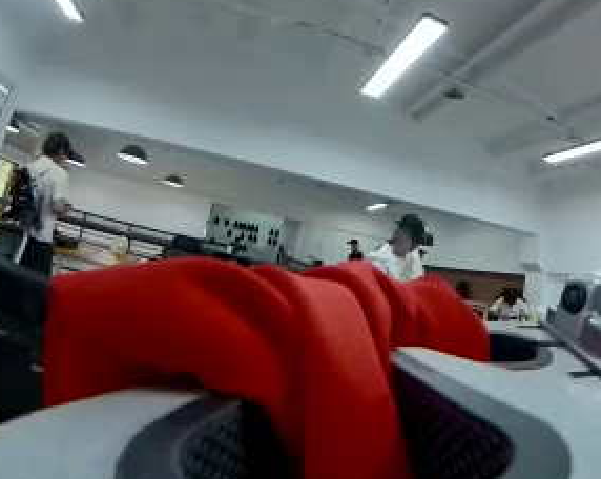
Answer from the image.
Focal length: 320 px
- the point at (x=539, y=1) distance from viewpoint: 2034 millimetres
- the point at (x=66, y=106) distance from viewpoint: 3703 millimetres
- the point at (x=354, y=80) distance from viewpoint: 4331 millimetres
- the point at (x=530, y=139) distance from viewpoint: 4130 millimetres
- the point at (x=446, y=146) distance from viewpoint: 4772 millimetres
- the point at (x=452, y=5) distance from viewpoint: 2501 millimetres
